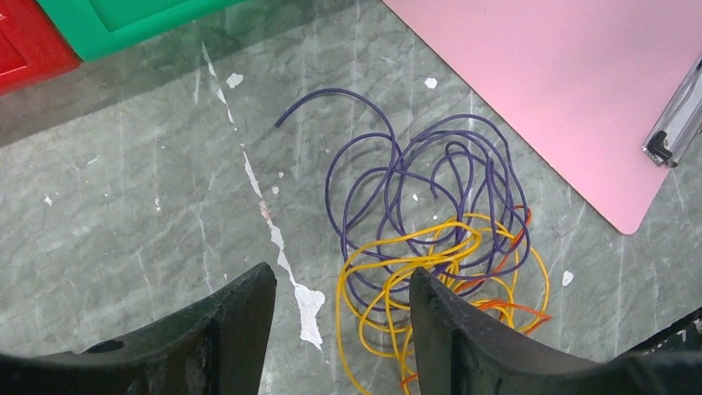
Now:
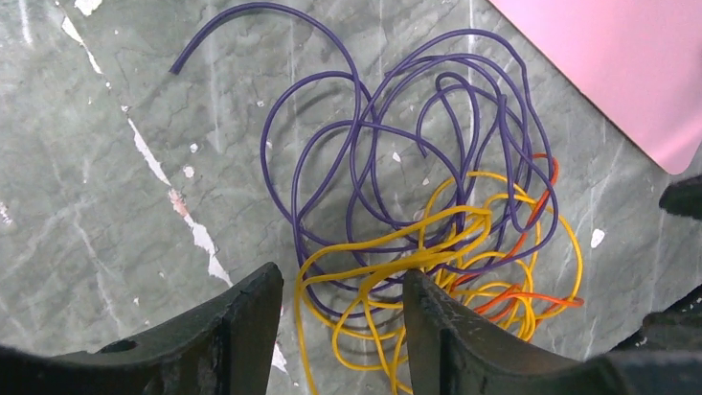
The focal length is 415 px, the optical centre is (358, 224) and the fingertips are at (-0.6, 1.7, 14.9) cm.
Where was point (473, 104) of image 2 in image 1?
[470, 165]
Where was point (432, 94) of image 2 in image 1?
[442, 156]
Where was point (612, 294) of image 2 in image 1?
[582, 328]
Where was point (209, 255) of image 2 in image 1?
[279, 250]
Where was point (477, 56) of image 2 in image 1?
[475, 133]
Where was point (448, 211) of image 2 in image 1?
[448, 224]
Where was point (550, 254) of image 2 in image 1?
[528, 286]
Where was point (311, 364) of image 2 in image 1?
[343, 346]
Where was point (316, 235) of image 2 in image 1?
[355, 245]
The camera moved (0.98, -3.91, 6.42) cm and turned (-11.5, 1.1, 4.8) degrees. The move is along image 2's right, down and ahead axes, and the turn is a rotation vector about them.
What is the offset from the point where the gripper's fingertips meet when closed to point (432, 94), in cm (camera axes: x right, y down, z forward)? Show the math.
In image 1: (442, 156)
Lens distortion: small
Corrected for the turn = (442, 156) rotated by (11.5, -1.1, -4.8) degrees = (428, 60)
Shift in y = 60 - 94 = -34 px
Pixels from centre = 60 - 224 = -164 px
Depth = (focal length * move down - pixels from centre * move ahead) / shift = (415 * (-3.91) - (-164) * 6.42) / (-34) = (-1622.65 - (-1052.88)) / (-34) = -569.77 / (-34) = 16.8 cm
Right of the camera = (x - centre x) * depth / focal length = (432 - 358) * 16.8 / 415 = 3.0 cm
Down from the camera = (y - centre y) * depth / focal length = (94 - 224) * 16.8 / 415 = -5.3 cm
Offset = (right, down, depth) - fingertips = (3.0, -5.3, 16.8) - (-0.6, 1.7, 14.9) = (3.6, -7.0, 1.9) cm
Between the fingers? no
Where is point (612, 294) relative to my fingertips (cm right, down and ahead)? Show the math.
In image 1: (582, 328)
Lens distortion: small
Corrected for the turn = (582, 328) rotated by (11.5, -1.1, -4.8) degrees = (571, 224)
Shift in y = 224 - 294 = -70 px
Pixels from centre = 224 - 224 = 0 px
Depth = (focal length * move down - pixels from centre * move ahead) / shift = (415 * (-3.91) - 0 * 6.42) / (-70) = (-1622.65 - 0) / (-70) = -1622.65 / (-70) = 23.2 cm
Right of the camera: about 14.4 cm
Down from the camera: about 4.0 cm
Offset = (right, down, depth) - fingertips = (14.4, 4.0, 23.2) - (-0.6, 1.7, 14.9) = (15.0, 2.3, 8.3) cm
Between the fingers? no
